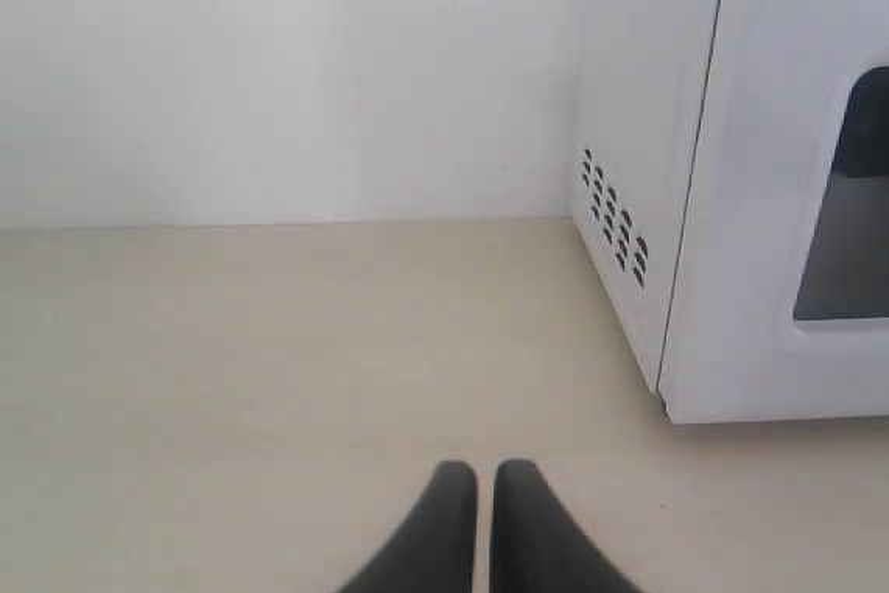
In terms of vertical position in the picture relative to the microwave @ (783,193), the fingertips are further down.
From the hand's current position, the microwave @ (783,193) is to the right.
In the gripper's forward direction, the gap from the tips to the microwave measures 23.1 cm.
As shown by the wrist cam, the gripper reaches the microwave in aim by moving up.
